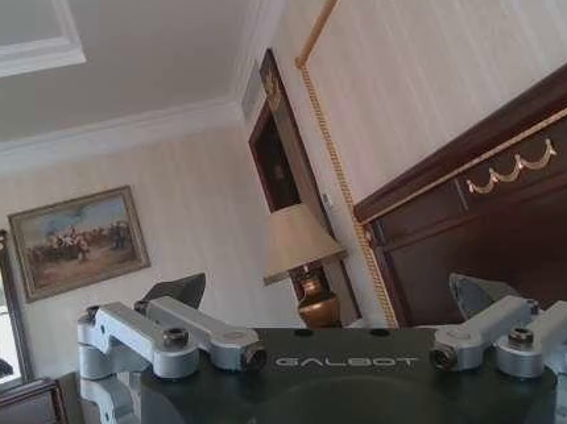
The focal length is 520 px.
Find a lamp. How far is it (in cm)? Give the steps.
Location: (302, 244)
Endpoints: (300, 317), (308, 208)
Size in pixels = √((308 − 300)² + (317 − 208)²) = 109 px
Actual size ≈ 53.6 cm
Depth = focal length × actual size ÷ size in pixels = 520 × 53.6 ÷ 109 = 255.7 cm
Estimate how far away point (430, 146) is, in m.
1.687
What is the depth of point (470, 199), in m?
1.474
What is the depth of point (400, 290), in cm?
204.9
